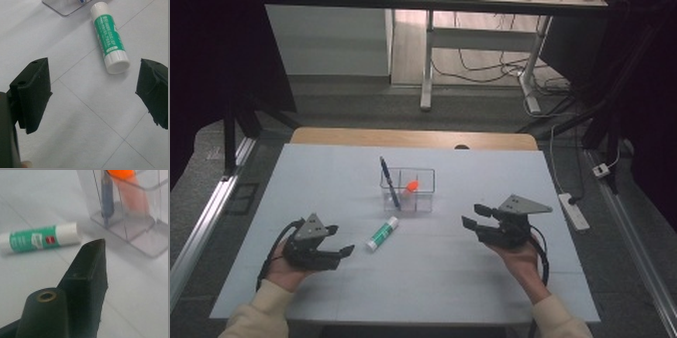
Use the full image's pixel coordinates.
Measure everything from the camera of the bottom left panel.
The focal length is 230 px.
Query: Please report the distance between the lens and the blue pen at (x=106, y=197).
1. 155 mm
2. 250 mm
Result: 2
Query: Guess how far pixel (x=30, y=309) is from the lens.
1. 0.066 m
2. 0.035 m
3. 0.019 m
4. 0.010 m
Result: 1
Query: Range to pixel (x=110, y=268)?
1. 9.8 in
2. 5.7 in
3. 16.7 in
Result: 1
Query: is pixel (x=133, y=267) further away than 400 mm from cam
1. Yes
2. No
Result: 2
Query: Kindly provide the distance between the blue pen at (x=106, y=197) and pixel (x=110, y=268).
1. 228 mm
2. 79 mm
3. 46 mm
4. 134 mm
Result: 2
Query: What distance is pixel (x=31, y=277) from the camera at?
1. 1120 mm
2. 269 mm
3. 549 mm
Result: 2
